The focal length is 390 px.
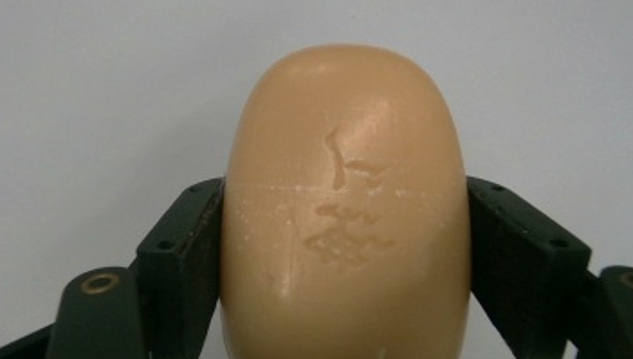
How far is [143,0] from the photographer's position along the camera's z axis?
199mm

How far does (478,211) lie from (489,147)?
0.331 feet

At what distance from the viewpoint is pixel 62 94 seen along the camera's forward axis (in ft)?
0.577

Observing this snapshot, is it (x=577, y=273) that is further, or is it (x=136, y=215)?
(x=136, y=215)

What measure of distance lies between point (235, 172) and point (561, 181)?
0.151m

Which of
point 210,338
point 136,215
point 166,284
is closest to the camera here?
point 166,284

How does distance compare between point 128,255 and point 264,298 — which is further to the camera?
point 128,255

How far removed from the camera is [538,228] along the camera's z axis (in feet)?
0.246

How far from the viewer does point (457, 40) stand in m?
0.199

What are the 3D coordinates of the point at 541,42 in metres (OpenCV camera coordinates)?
(0.113, -0.069, 0.201)

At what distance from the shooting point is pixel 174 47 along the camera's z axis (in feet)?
0.620

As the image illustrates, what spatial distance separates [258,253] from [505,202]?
0.176ft

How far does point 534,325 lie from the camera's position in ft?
0.235

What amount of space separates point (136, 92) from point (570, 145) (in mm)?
200

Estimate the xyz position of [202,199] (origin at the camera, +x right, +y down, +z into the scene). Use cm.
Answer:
(-2.5, 0.4, 8.6)

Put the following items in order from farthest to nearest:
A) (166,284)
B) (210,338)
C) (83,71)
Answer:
(83,71) → (210,338) → (166,284)

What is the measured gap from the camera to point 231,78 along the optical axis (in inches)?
7.24

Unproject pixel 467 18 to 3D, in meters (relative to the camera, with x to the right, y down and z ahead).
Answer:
(0.078, -0.083, 0.204)

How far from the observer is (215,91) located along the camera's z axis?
181 mm

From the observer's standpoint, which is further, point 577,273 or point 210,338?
point 210,338

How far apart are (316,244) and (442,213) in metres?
0.027

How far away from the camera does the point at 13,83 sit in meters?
0.177

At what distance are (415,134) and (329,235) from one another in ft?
0.098
